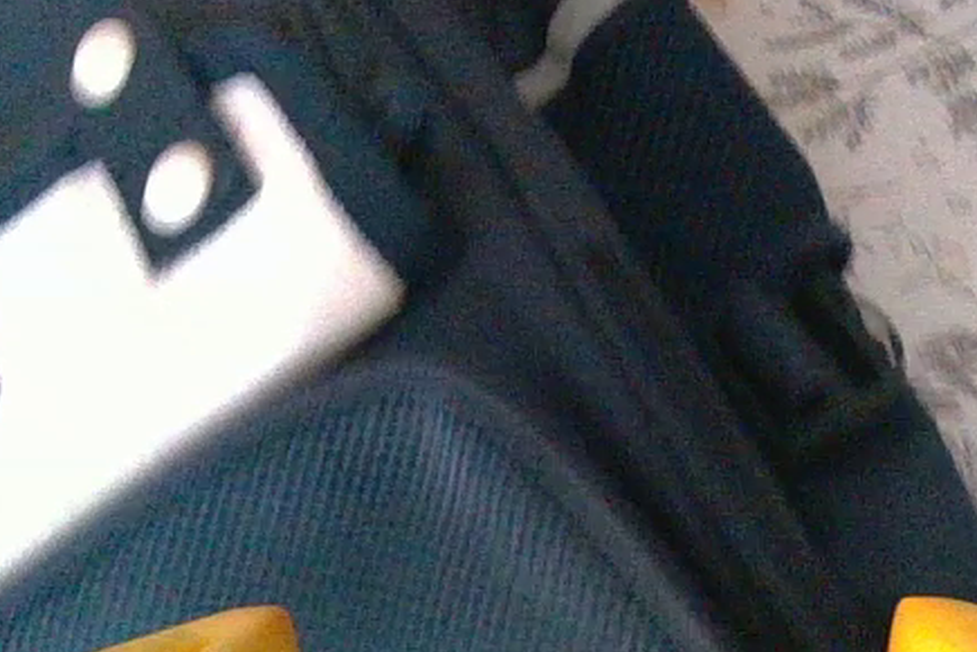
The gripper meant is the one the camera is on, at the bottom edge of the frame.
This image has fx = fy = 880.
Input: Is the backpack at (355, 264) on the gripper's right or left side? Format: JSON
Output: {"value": "left"}
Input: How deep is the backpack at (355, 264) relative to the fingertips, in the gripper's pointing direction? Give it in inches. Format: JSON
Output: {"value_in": 2.4}
